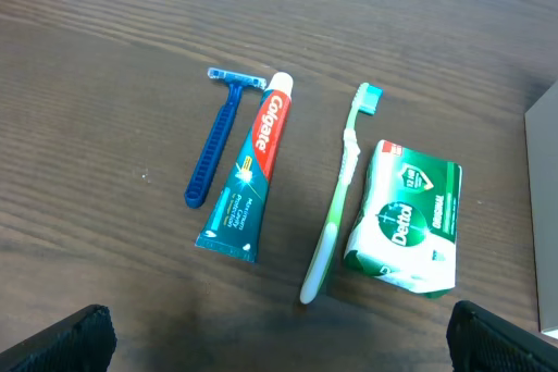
Seen from behind a backlit sign showing this photo, does the green soap pack appear to the left or right of the toothpaste tube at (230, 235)? -> left
If this camera image were flipped horizontally twice, which side of the green soap pack would the toothpaste tube be on: left or right? -> left
